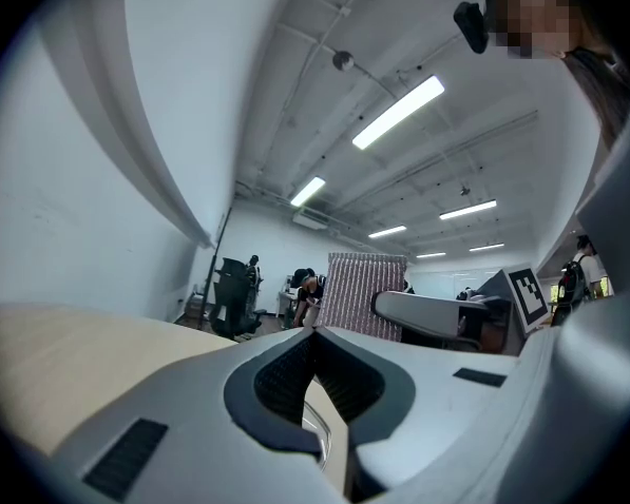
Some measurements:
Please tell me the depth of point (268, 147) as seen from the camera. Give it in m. roughly 2.29 m
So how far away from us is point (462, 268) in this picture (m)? roughly 4.75 m
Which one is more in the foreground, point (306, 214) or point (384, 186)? point (384, 186)
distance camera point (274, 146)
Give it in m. roughly 2.49 m
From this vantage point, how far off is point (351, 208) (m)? roughly 4.54 m
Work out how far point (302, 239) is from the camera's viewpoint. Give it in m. roughly 4.88 m
